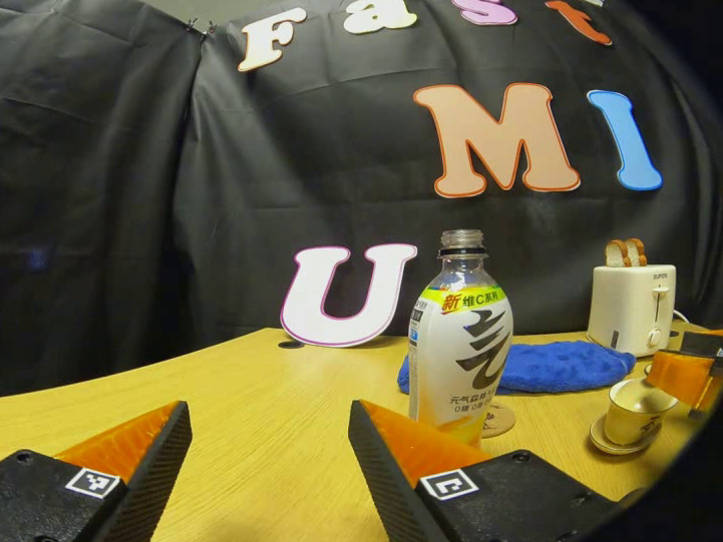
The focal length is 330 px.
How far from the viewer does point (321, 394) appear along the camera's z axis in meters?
0.425

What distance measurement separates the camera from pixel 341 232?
2.819 ft

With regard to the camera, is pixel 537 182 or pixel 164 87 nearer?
pixel 537 182

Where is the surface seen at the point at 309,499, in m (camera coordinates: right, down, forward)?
(-0.025, 0.201, 0.188)

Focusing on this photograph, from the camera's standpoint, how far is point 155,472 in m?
0.070

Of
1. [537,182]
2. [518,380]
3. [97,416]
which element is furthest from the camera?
[537,182]

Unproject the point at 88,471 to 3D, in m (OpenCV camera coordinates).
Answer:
(-0.070, 0.067, 0.048)

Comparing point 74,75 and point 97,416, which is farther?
point 74,75

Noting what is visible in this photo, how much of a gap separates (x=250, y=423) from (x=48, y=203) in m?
0.660

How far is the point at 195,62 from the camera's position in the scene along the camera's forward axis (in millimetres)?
871

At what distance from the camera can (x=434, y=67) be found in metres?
0.690

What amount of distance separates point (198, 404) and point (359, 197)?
66.9 centimetres

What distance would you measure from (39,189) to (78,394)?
1.672 feet

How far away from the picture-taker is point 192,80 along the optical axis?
0.863 m

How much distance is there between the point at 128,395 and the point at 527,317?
2.754 ft

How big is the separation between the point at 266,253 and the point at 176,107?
65.0 cm

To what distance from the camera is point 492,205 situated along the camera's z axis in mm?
713

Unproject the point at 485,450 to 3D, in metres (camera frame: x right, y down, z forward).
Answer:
(0.135, 0.193, 0.253)

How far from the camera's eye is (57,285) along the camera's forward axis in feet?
1.499

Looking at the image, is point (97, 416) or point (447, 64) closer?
point (97, 416)

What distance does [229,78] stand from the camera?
0.883 meters

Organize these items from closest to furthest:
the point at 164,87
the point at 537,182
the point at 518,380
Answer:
1. the point at 518,380
2. the point at 537,182
3. the point at 164,87

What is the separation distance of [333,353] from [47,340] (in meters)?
0.633
